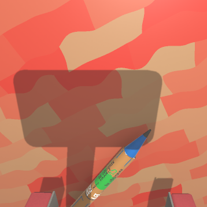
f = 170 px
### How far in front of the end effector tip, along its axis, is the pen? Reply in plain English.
Ignoring sideways offset, the pen is ahead of the fingertips along the gripper's pointing direction by 1.5 centimeters.

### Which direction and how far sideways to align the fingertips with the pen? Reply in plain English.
Compared with the fingertips, the pen sits off to the side by 0.6 centimeters left.

